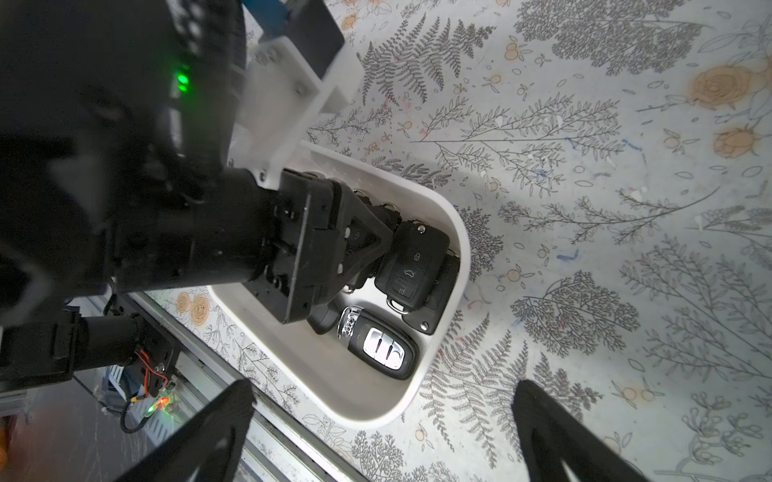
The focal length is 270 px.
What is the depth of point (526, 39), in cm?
24.4
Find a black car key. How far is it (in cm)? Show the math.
Pixel: (376, 342)
Edges: (364, 361), (388, 325)
Size in the image = √((388 − 364)² + (361 − 325)²) = 43 px
Real size ≈ 3.7 cm
Distance = focal length × real size ÷ size in the image = 270 × 3.7 ÷ 43 = 23.2 cm
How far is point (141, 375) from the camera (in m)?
0.375
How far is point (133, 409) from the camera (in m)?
0.377
